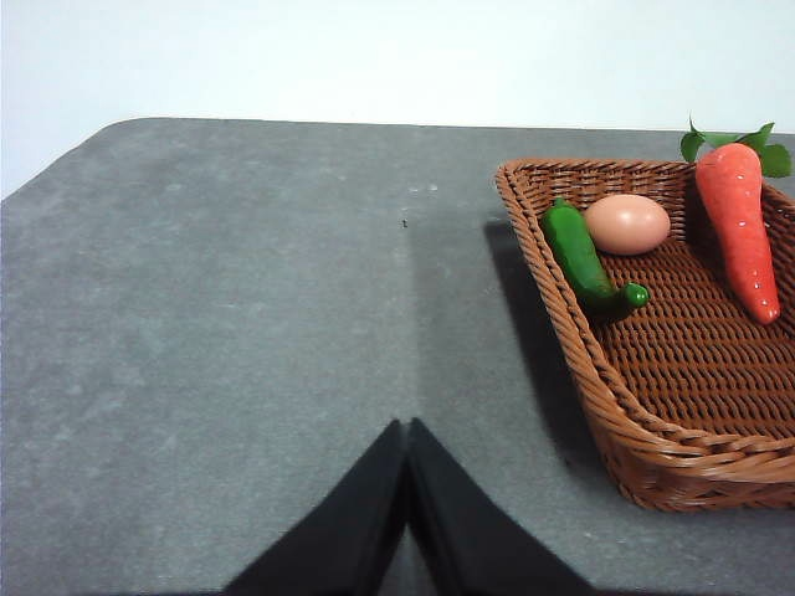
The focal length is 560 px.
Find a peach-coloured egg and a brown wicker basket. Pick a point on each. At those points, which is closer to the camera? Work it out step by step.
Peach-coloured egg: at (626, 224), depth ≈ 39.4 cm
Brown wicker basket: at (672, 410), depth ≈ 28.4 cm
Depths: 28.4 < 39.4
Answer: brown wicker basket
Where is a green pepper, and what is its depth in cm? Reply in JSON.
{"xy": [581, 253], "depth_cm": 35.3}
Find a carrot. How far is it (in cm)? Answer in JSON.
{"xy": [740, 224], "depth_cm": 37.2}
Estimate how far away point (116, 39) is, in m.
0.645
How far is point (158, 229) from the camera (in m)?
0.451
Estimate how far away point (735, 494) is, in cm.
22.3
